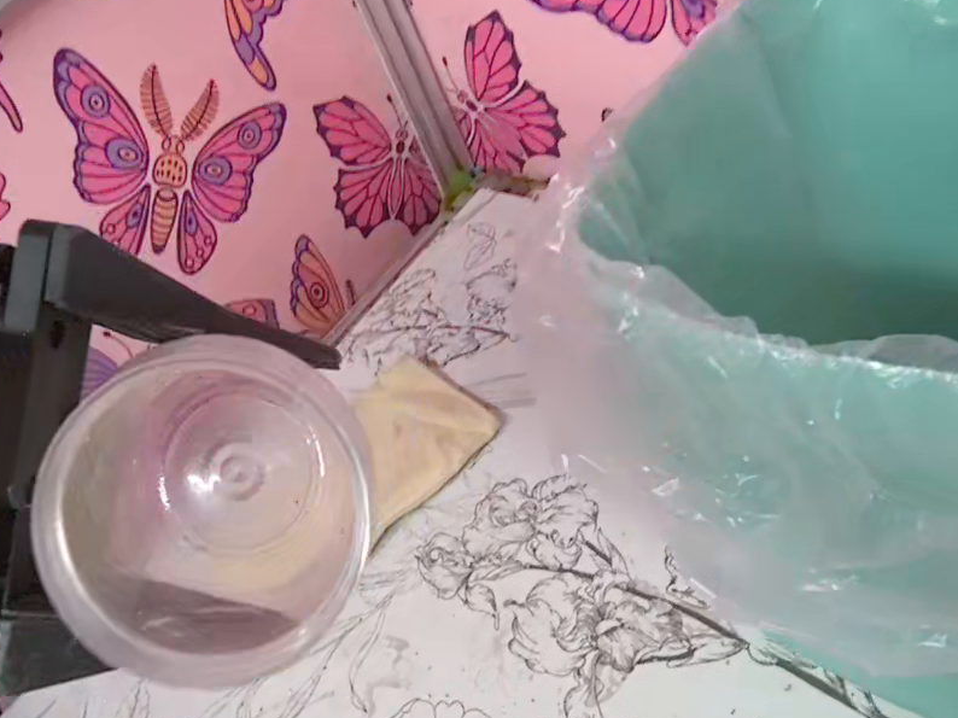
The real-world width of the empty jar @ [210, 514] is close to 7 centimetres.
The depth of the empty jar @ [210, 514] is 18 centimetres.
